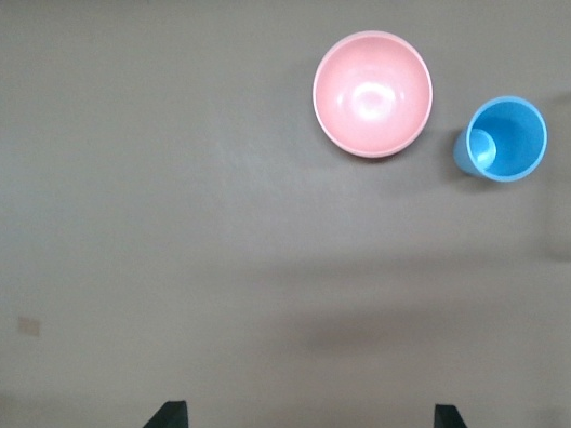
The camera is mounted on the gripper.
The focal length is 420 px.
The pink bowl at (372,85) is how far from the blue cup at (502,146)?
I'd say 0.176 m.

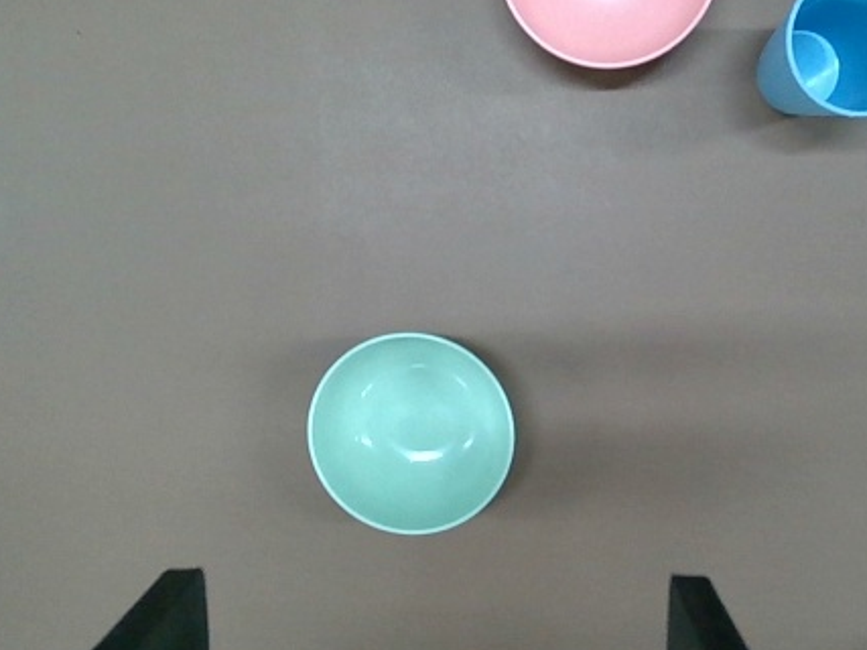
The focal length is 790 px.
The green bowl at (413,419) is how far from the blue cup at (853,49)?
I'd say 0.381 m.

